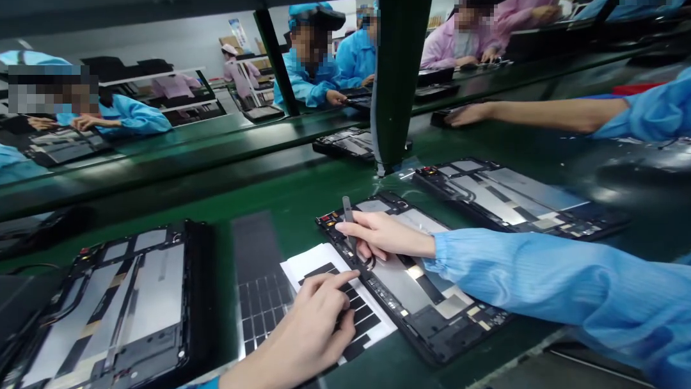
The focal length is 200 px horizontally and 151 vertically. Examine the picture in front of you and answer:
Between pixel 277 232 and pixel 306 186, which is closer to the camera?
pixel 277 232

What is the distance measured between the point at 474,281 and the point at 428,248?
50 mm

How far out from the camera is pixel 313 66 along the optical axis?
96.3 centimetres

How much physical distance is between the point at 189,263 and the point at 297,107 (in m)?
0.90

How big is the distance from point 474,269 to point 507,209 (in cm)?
18.4

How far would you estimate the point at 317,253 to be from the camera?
288 millimetres

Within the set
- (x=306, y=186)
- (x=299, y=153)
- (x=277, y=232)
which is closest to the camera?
(x=277, y=232)

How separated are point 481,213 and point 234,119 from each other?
2.85m

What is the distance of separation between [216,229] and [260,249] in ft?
0.36

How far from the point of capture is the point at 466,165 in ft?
1.36

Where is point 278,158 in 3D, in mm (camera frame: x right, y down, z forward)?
(-212, -148, 613)

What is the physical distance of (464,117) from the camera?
23.53 inches

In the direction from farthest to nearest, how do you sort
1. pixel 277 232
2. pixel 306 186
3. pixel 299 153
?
pixel 299 153 → pixel 306 186 → pixel 277 232

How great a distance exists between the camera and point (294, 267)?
27.1 cm

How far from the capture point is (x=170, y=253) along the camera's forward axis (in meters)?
0.25

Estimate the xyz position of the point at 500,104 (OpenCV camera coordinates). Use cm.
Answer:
(36.6, -28.1, 51.7)

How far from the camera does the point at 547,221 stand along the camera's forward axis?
28.6 cm

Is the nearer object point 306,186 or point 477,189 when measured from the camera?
point 477,189

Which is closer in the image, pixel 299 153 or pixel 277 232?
pixel 277 232

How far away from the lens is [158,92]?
290.0 centimetres

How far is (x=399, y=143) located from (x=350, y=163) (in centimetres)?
16.9

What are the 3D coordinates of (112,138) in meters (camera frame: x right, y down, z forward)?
(-1.034, -0.333, 0.811)

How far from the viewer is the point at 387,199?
13.69 inches
